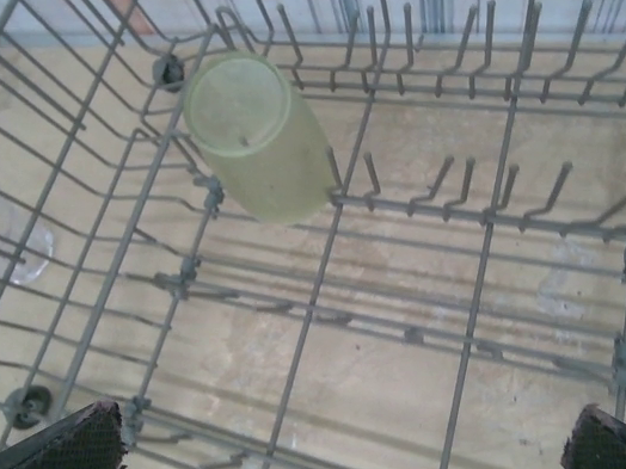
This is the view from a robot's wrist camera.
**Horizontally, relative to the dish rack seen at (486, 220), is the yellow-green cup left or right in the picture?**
Left

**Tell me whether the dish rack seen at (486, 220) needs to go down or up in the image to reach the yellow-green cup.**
Up

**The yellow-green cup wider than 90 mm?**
No

